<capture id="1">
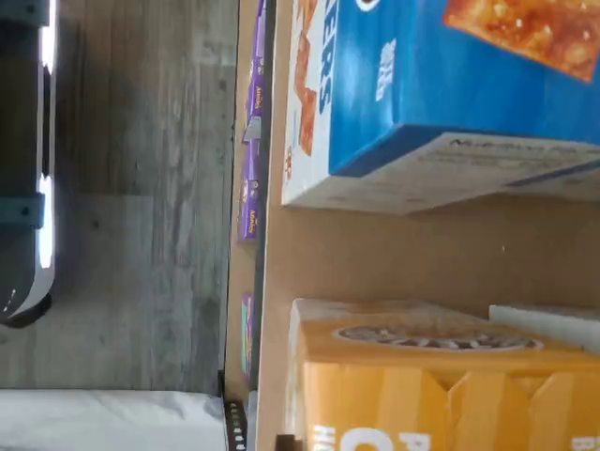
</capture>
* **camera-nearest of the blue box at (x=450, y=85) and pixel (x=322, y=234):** the blue box at (x=450, y=85)
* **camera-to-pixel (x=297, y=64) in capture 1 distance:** 29 centimetres
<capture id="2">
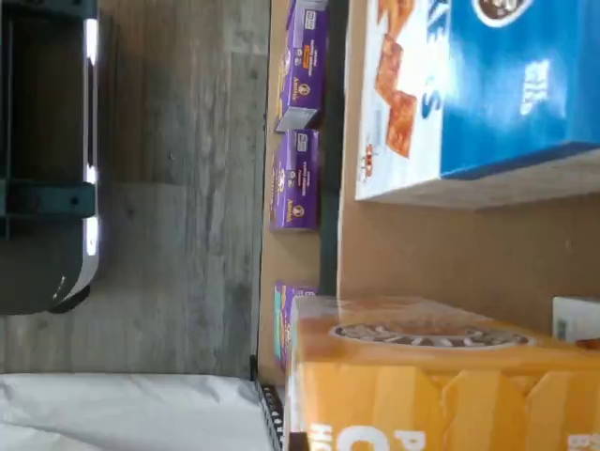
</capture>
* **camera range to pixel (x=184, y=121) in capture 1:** 103 centimetres
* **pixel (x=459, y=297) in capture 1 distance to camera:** 34 centimetres
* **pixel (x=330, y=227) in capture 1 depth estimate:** 33 centimetres
